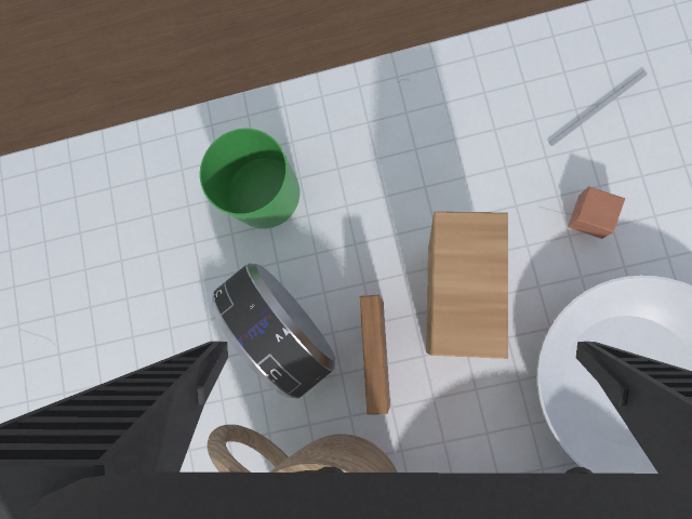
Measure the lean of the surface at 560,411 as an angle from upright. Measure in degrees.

52°

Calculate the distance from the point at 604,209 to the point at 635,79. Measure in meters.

0.103 m

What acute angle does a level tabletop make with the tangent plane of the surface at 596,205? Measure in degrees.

0°

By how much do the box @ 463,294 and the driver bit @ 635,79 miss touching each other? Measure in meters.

0.087 m

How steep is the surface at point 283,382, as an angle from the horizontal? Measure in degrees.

48°

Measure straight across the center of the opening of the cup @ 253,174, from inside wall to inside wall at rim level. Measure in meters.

0.055 m

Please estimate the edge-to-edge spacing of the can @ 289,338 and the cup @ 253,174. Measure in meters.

0.030 m

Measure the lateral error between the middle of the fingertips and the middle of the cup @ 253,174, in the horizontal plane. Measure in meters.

0.150 m

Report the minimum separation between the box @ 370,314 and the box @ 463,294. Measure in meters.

0.026 m

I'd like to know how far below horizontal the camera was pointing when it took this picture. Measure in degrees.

79°

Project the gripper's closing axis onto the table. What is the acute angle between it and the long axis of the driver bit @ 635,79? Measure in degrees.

37°

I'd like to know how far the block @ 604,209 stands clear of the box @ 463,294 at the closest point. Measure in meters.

0.059 m

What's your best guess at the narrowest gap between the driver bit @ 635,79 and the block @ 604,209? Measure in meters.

0.038 m

